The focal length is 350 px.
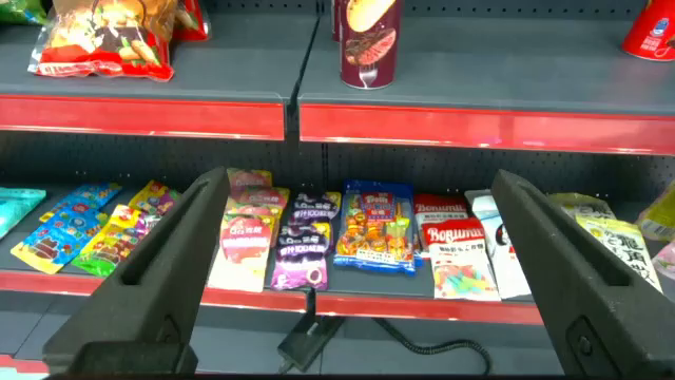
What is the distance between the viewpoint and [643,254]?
71.7 cm

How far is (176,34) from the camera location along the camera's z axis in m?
0.521

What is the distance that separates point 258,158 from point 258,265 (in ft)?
0.900

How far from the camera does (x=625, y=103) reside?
37.0cm

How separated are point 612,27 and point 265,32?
0.556 metres

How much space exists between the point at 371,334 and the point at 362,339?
0.033 metres

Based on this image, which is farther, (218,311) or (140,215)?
(218,311)

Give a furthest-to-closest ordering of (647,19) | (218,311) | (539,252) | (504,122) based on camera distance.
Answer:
(218,311), (647,19), (504,122), (539,252)

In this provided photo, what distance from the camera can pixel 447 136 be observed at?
0.378 metres

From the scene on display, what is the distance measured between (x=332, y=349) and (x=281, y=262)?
435 millimetres

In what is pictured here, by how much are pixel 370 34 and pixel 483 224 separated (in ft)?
1.719

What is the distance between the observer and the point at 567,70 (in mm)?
438

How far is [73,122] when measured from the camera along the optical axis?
0.414m

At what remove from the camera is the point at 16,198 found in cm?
84.7

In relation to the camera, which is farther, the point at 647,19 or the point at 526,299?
the point at 526,299

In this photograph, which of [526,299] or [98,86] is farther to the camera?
[526,299]

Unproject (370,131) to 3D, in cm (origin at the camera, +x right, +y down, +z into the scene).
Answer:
(3.7, -7.1, 38.3)

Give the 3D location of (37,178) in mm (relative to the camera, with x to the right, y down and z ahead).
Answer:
(-828, -46, 946)

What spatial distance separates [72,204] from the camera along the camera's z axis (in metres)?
0.838

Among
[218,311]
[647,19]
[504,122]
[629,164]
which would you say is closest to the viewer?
[504,122]

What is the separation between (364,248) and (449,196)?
26.8 centimetres

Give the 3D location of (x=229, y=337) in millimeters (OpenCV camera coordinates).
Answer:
(-314, 412, 1001)

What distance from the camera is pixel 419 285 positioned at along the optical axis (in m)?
0.684
